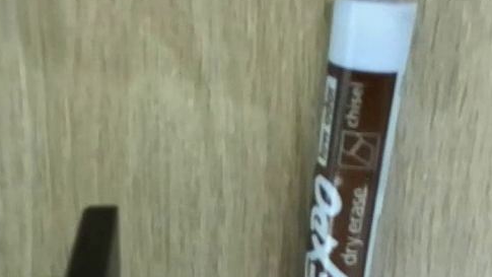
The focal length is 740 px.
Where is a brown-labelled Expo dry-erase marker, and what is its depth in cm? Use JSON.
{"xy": [357, 188], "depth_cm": 16.7}
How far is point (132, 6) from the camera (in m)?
0.176
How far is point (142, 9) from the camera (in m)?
0.176
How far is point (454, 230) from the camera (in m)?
0.190
